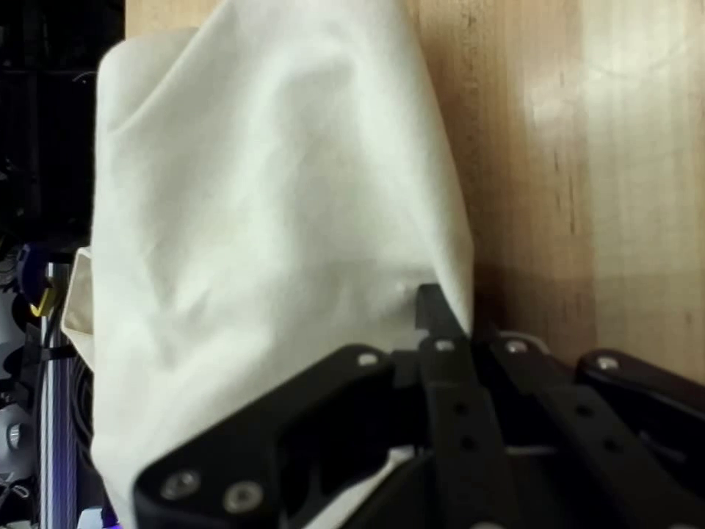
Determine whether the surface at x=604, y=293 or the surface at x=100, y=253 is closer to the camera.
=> The surface at x=604, y=293.
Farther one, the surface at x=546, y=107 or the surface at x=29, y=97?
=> The surface at x=29, y=97.
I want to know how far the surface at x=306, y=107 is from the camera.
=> 17.7 centimeters.
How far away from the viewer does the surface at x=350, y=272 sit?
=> 17.0 centimeters.
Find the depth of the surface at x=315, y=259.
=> 17.1 centimeters.
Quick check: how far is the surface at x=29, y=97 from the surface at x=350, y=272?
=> 287.5 centimeters.
